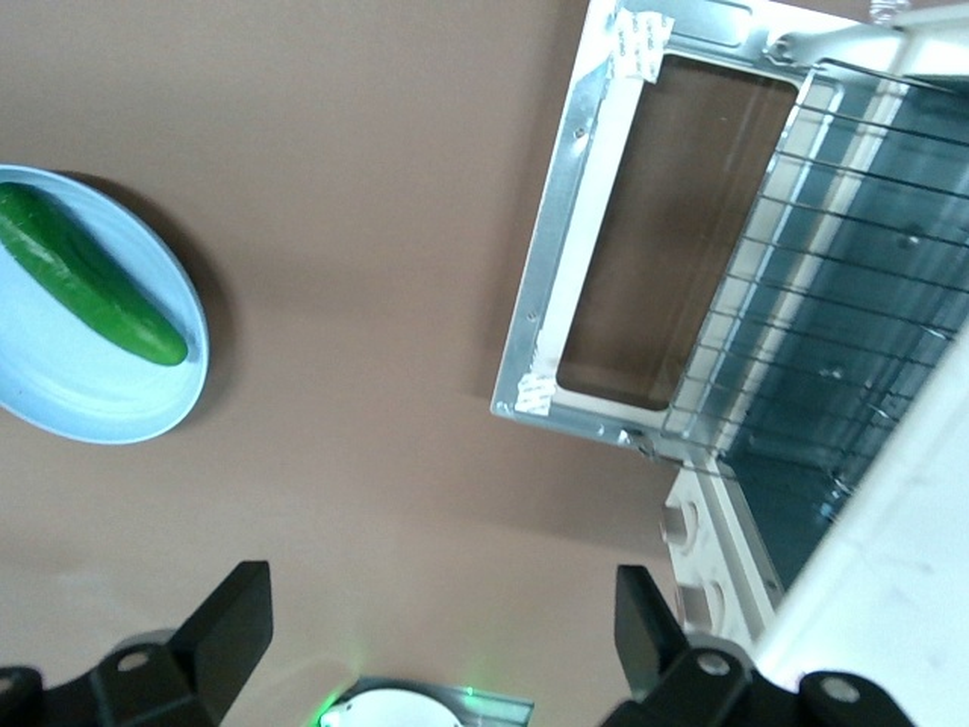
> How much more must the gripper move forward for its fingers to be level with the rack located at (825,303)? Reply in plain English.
To be level with the rack located at (825,303), the gripper must still advance 0.230 m.
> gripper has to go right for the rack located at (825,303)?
Yes.
